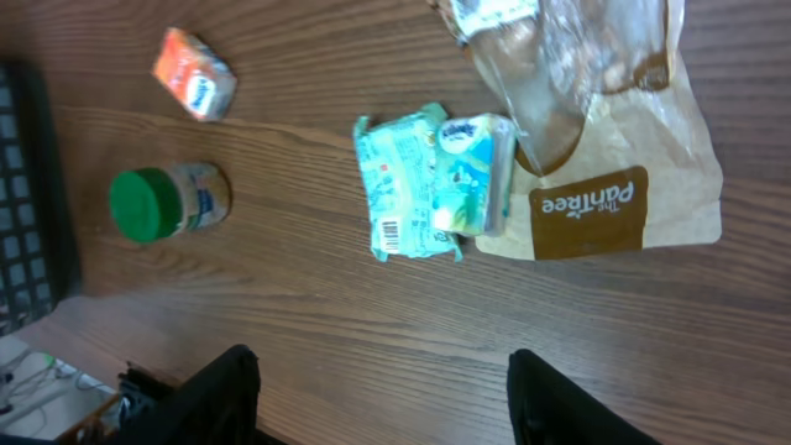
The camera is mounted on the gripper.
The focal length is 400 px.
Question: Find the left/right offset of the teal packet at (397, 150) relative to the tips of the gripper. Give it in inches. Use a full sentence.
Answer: The left/right gap between the gripper fingers and the teal packet at (397, 150) measures 0.1 inches to the right.

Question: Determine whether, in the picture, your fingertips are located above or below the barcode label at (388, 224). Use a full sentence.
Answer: The fingertips appear below the barcode label at (388, 224) in the picture.

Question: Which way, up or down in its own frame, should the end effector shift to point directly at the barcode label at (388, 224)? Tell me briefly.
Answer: You'd move down.

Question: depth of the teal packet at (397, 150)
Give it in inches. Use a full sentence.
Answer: The camera's distance to the teal packet at (397, 150) comes out to 11.5 inches.

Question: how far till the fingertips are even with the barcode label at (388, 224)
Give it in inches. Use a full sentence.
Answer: To be level with the barcode label at (388, 224), the gripper must still advance 8.7 inches.

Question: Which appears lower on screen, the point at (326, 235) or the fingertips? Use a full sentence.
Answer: The fingertips are lower in the image.

